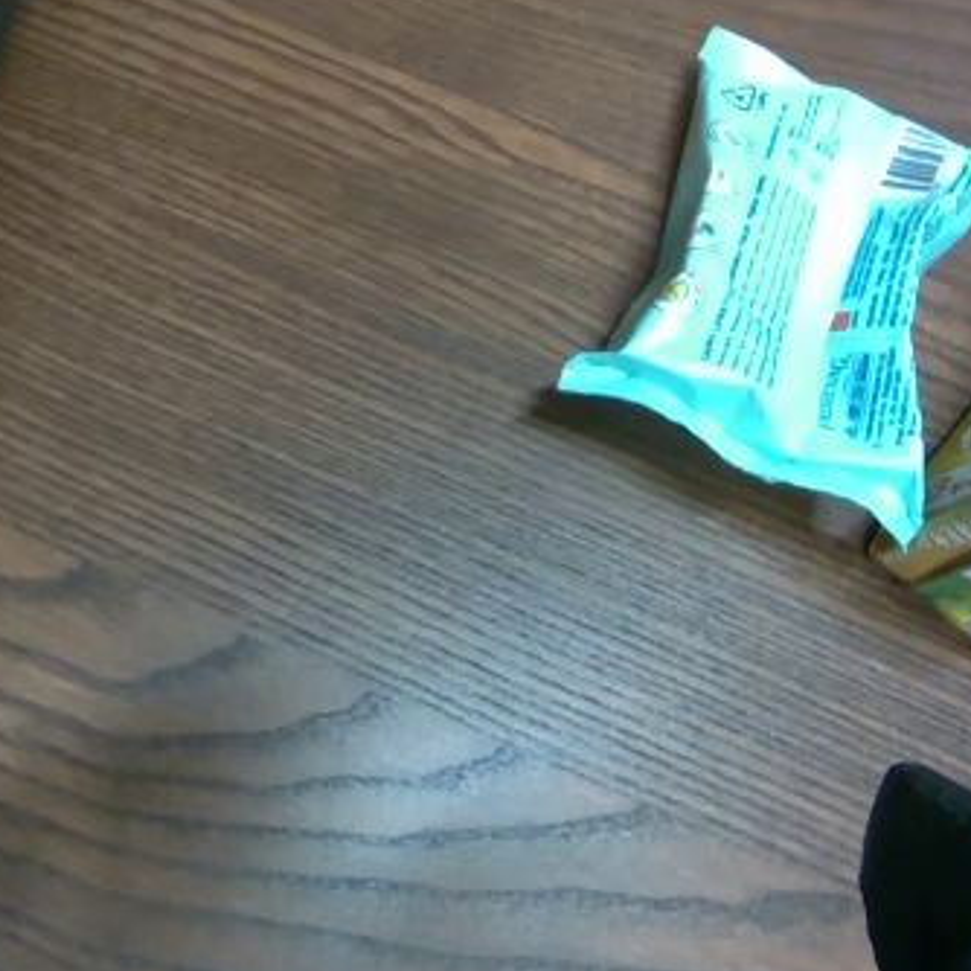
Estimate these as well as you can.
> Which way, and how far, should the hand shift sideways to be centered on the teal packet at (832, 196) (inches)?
Right 4.7 inches
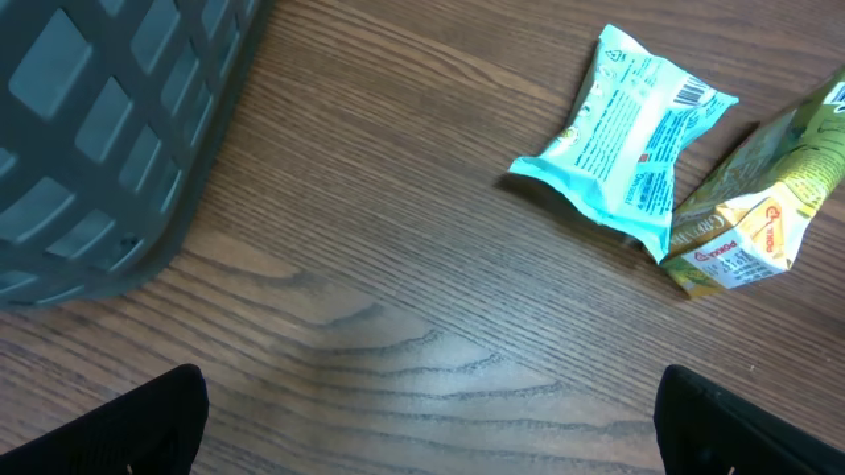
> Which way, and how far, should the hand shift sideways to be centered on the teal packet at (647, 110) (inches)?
Right 4.7 inches
